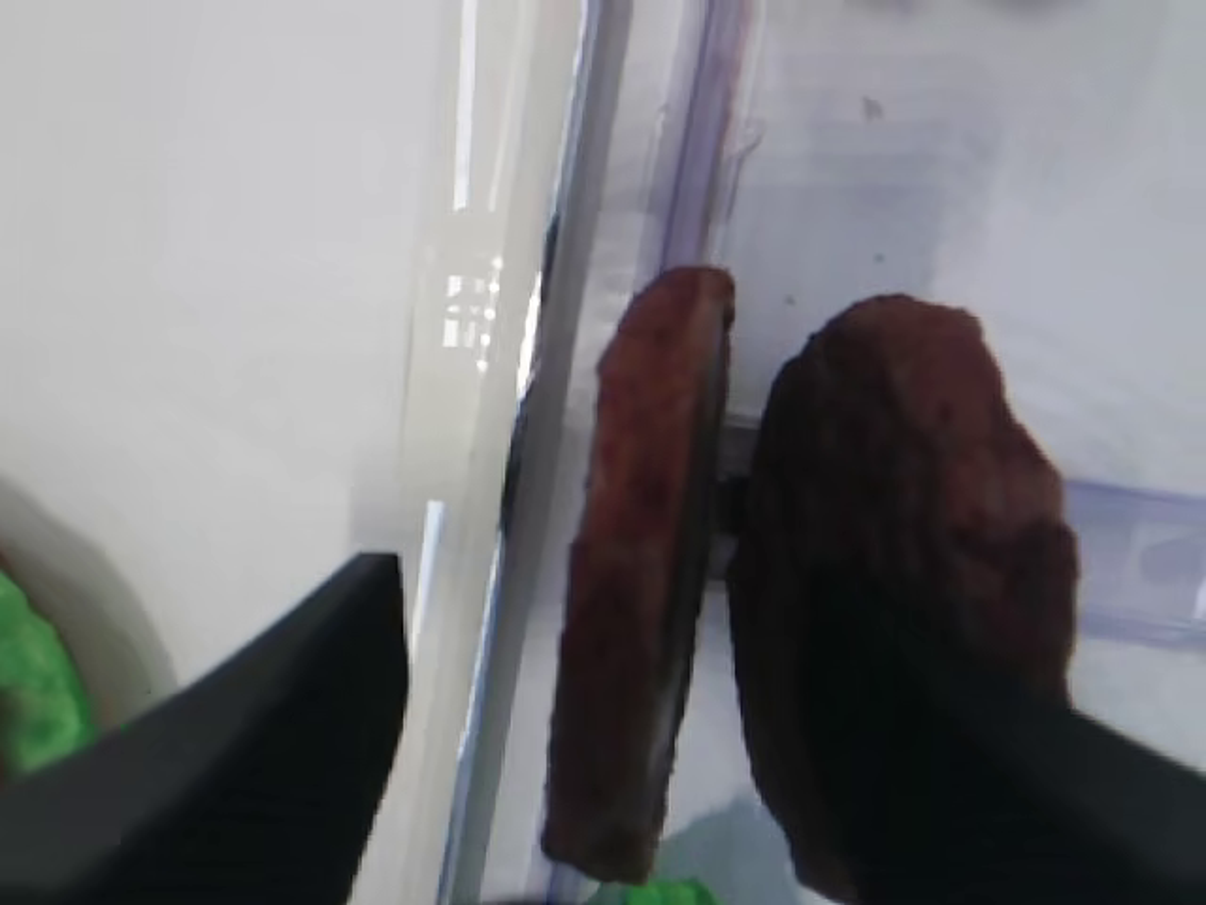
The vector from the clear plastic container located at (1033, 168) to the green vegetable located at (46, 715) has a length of 21.7 centimetres.
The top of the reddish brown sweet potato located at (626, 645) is 9.0 centimetres above the work surface.
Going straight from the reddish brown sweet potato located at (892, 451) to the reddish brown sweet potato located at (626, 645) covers 4.1 centimetres.
